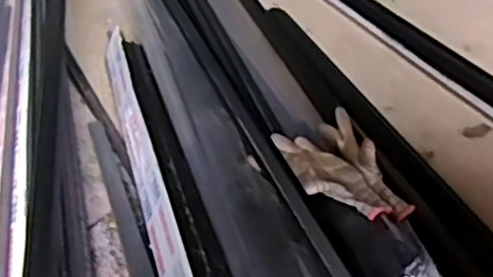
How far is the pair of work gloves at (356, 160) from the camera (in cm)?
90.2
